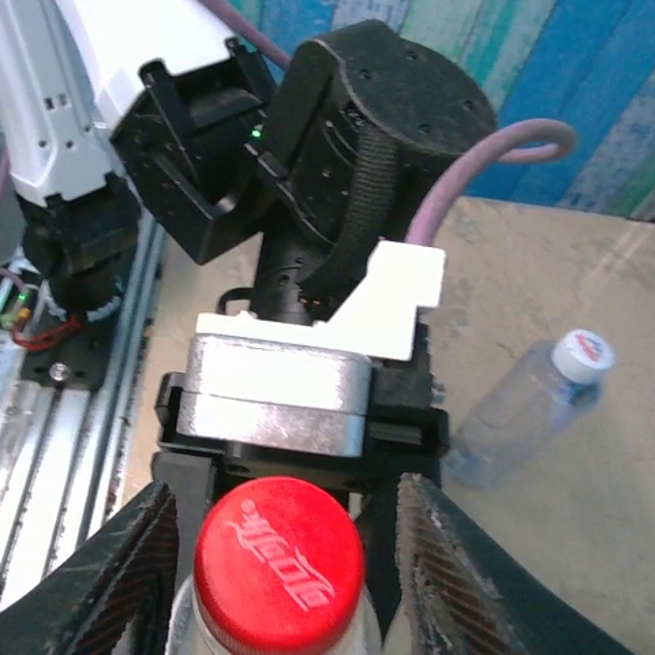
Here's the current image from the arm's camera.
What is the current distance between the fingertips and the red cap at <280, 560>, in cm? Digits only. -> 1.7
